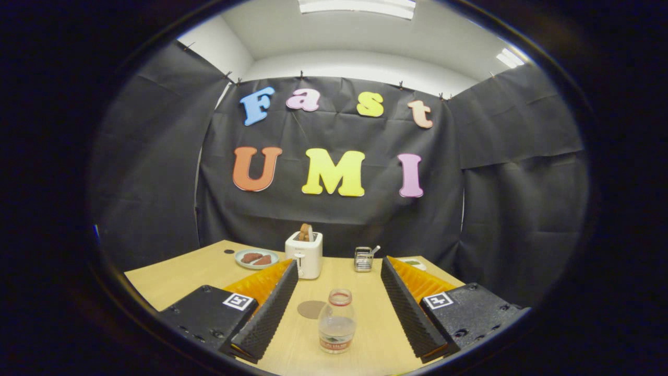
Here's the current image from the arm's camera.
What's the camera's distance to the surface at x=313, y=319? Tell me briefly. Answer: About 30.1 cm from the camera.
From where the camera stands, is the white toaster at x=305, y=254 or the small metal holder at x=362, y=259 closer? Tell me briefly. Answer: The nearer one is the white toaster.
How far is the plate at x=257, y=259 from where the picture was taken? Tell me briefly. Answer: The camera is 62.4 cm from the plate at x=257, y=259.
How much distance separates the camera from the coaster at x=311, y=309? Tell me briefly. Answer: Estimated at 34.4 cm.
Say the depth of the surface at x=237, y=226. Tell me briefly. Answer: Around 85.1 cm.
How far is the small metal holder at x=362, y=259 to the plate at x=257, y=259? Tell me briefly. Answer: About 44.8 cm apart.
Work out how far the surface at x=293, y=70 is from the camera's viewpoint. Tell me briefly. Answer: About 103.7 cm.
